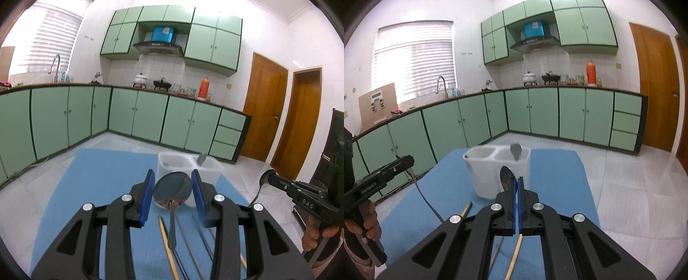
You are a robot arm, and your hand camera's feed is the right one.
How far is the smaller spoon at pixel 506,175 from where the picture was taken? roughly 13.1cm
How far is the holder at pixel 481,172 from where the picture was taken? roughly 28.4cm
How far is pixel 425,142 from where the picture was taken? roughly 125.1cm
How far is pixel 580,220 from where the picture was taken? roughly 6.4cm
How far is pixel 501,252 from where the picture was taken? roughly 18.8cm
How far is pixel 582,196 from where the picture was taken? roughly 29.2cm
